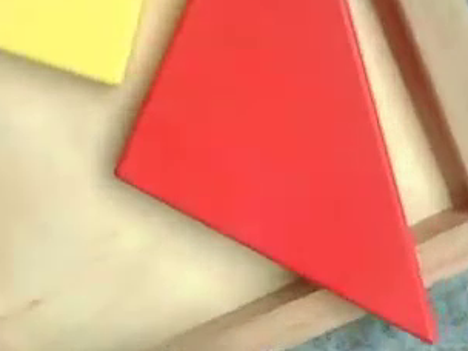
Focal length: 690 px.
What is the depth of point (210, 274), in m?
0.143
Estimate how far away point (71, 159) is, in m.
0.133
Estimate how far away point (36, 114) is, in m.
0.130
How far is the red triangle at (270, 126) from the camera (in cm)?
12.4
